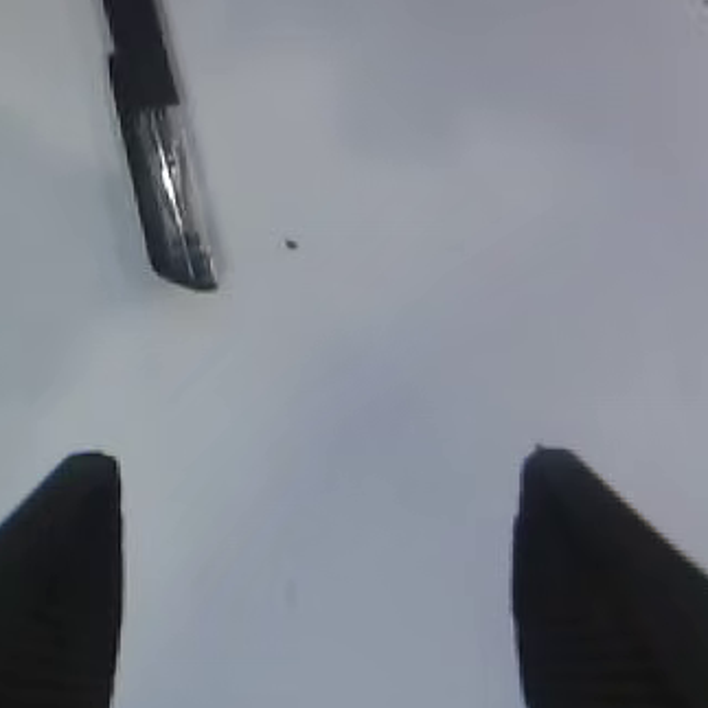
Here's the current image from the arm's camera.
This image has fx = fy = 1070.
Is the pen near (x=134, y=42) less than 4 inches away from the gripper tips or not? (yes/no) no
